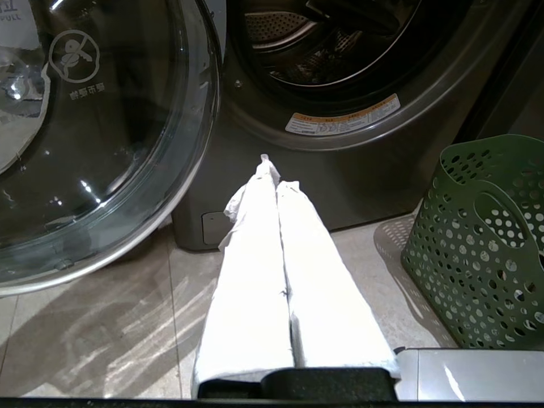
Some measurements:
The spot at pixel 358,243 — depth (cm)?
97.0 centimetres
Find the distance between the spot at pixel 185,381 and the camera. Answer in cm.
67.6 centimetres
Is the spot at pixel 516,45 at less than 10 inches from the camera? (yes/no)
No
